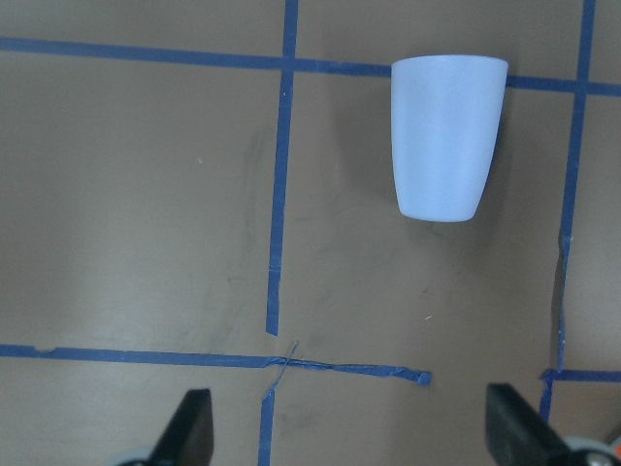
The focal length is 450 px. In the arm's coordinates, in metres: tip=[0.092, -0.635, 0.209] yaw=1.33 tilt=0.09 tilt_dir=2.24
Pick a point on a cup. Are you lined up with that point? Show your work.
Cup: pixel (444, 96)
Where the gripper would land: (316, 296)
Error right in the image: about 0.084 m
Error up in the image: about 0.142 m
Image right, in the arm's axes = (cos(yaw), sin(yaw)) = (cos(1.33), sin(1.33)) = (0.238, 0.971)
Image up, in the arm's axes = (-sin(yaw), cos(yaw)) = (-0.971, 0.238)
Move = error right * image right + error up * image up = 0.084 * (0.238, 0.971) + 0.142 * (-0.971, 0.238) = (-0.118, 0.115) m
Target = tip + move = (0.092, -0.635) + (-0.118, 0.115) = (-0.026, -0.520) m
Distance to move = sqrt((-0.118)^2 + 0.115^2) = 0.165 m
Lined up (within 0.02 m)? 0.165 >= 0.02, so no
